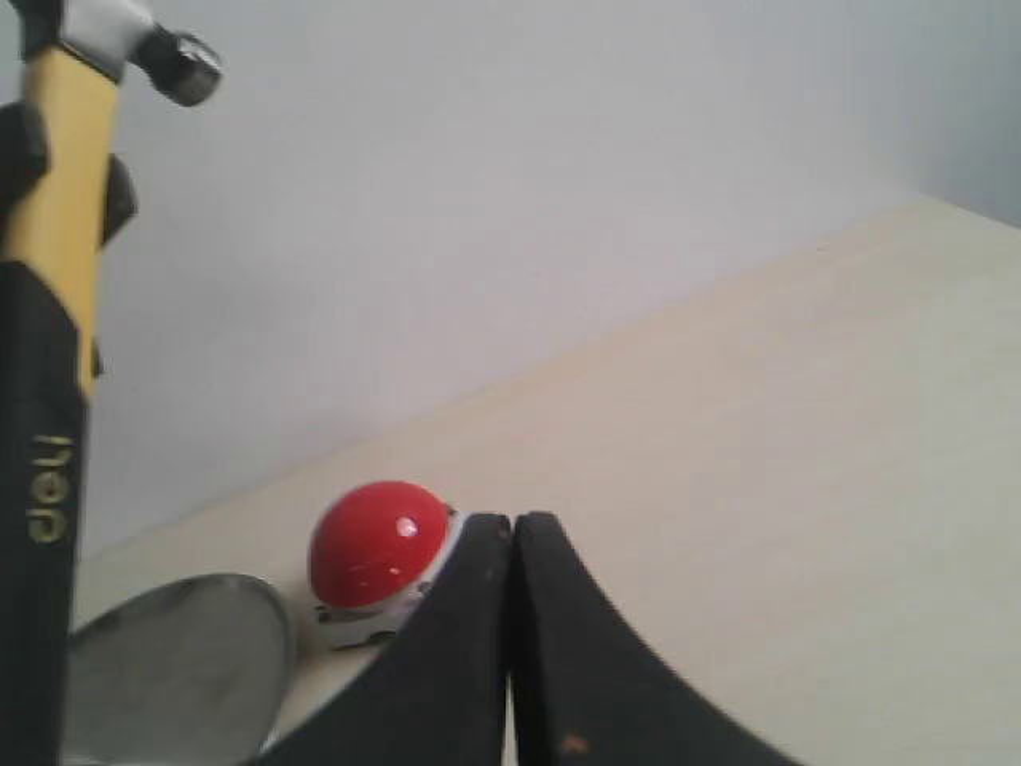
How wide should I open the fingers to get around the glossy red dome-shaped button? [metres] Number only.
0.068

Distance of the glossy red dome-shaped button from the lens? [metres] Number only.
0.457

